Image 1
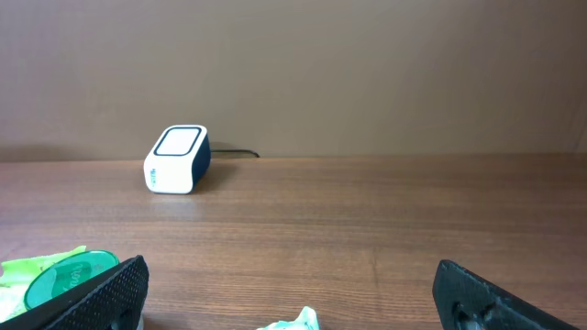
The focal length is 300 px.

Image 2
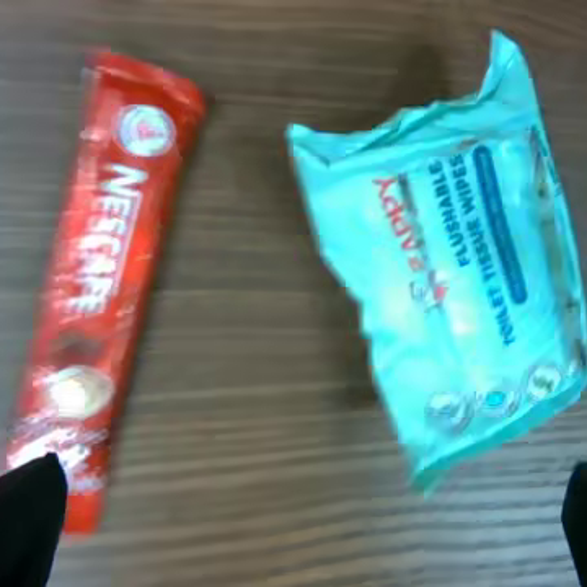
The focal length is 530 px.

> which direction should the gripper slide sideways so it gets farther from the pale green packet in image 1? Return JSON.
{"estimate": "right"}
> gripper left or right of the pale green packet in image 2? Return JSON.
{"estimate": "left"}
